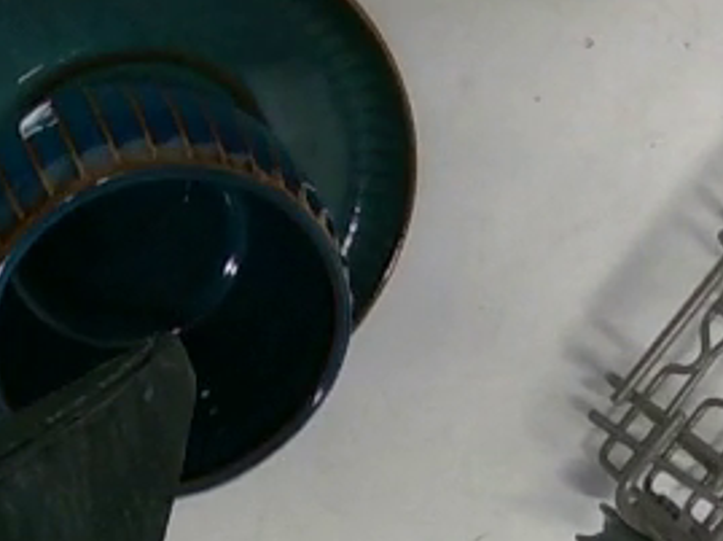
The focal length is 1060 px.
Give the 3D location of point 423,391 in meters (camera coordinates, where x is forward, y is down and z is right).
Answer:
(0.338, 0.038, 0.021)

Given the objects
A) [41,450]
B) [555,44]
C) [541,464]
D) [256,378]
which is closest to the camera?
[41,450]

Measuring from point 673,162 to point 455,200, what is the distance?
0.259 feet

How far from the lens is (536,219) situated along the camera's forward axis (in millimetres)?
325

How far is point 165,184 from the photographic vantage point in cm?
27.0

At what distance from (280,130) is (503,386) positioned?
4.91 inches

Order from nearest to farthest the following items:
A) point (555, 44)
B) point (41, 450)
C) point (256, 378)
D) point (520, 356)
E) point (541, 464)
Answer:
point (41, 450), point (256, 378), point (555, 44), point (520, 356), point (541, 464)

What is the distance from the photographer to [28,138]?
0.742 ft

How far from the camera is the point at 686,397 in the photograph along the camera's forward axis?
0.38 metres

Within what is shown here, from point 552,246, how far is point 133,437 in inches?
8.68

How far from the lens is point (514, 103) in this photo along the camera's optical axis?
30.5cm

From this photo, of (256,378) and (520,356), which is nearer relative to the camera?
(256,378)

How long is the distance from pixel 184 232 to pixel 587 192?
0.13 m

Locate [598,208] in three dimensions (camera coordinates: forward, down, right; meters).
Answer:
(0.333, -0.020, 0.077)

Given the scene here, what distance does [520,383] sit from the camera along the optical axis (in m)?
0.35

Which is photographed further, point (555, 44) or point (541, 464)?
point (541, 464)

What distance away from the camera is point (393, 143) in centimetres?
28.2

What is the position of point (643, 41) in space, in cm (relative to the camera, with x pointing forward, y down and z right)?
(31.2, -7.0, 8.6)

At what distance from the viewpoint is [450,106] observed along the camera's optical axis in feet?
0.98

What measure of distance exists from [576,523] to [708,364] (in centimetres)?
7.8

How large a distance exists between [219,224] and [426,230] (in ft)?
0.21

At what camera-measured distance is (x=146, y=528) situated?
0.455 feet
